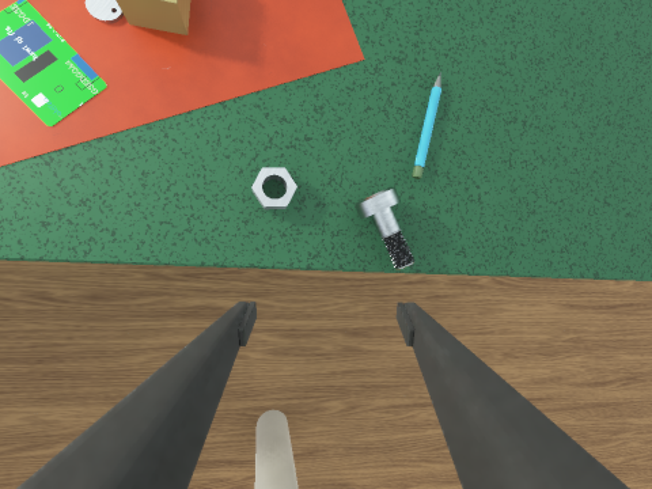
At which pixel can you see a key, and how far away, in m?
(105,10), 0.269 m

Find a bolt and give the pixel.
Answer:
[387, 224]

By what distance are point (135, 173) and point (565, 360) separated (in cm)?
144.5

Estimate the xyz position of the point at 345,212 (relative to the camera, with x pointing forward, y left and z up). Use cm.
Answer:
(30.5, -1.9, 2.9)

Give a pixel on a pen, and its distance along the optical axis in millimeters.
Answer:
[427, 129], 314 millimeters

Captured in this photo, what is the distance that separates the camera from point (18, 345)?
0.877m

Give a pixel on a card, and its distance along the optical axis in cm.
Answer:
[34,61], 26.1 cm

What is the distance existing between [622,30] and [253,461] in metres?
1.187

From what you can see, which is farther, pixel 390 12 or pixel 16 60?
pixel 390 12

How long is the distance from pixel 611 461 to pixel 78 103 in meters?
1.802

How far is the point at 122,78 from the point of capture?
27.3 cm

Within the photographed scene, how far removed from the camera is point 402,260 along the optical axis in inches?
11.22

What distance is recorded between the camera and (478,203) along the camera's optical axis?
1.086ft

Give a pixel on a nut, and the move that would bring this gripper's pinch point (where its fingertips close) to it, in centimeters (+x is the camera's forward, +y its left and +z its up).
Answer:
(273, 175), offset (16.1, 4.3, 8.0)

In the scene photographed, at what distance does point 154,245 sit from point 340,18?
10.27 inches

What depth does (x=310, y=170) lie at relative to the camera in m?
0.300

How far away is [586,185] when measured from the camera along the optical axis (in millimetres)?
357

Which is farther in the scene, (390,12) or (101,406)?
(101,406)

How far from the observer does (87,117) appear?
267 millimetres

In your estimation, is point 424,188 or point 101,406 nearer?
point 424,188

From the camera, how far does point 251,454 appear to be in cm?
97.4

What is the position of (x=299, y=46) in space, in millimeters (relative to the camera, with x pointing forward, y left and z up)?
(302, 23, 177)
